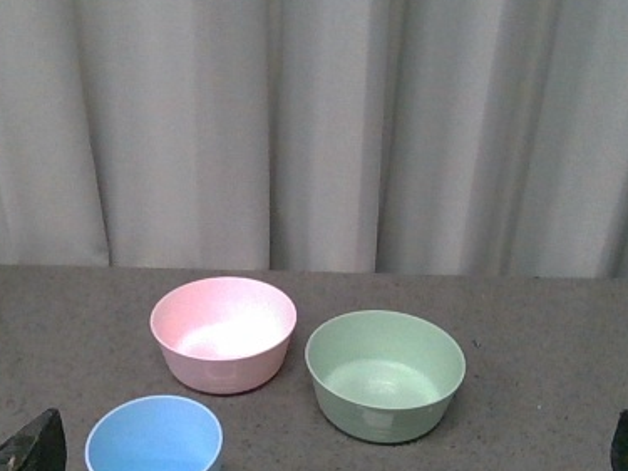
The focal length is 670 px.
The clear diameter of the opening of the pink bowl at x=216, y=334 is 4.4 inches.
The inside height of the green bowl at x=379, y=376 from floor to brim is 1.7 inches.
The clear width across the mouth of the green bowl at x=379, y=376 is 4.3 inches.
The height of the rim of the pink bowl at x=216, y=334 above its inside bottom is 1.7 inches.
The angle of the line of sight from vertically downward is 63 degrees.
